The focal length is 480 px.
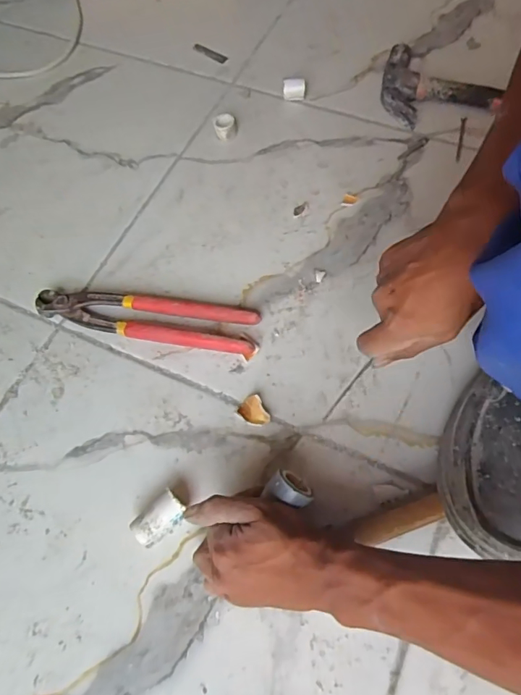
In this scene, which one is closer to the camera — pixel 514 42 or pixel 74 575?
pixel 74 575

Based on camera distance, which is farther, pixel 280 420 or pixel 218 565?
pixel 280 420

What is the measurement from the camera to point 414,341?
33.2 cm

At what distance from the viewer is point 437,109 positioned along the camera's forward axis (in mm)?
589

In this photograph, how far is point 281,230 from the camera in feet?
1.743

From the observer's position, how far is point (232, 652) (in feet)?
1.183

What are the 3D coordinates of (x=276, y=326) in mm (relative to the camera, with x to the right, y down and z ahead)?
(16, -21, 479)

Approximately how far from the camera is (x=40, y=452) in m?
0.429

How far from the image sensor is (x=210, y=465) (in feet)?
1.386

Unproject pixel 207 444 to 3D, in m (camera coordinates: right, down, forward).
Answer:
(-0.048, 0.088, 0.431)

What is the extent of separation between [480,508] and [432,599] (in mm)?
110

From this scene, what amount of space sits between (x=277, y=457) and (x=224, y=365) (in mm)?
102

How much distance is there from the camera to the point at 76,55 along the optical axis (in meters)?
0.668

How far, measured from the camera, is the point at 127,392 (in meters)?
0.453

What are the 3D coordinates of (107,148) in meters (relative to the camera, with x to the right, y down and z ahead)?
(-0.188, -0.245, 0.588)

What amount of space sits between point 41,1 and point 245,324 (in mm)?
647

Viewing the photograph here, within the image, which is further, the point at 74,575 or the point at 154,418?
the point at 154,418

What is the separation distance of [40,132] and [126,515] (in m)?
0.490

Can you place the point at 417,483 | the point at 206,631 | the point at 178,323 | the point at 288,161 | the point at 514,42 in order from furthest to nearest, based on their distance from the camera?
the point at 514,42 → the point at 288,161 → the point at 178,323 → the point at 417,483 → the point at 206,631

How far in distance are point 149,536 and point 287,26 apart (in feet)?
2.245

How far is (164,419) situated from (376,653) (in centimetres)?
25.3

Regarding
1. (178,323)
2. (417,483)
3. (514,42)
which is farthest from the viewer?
(514,42)

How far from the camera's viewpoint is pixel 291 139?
583 mm
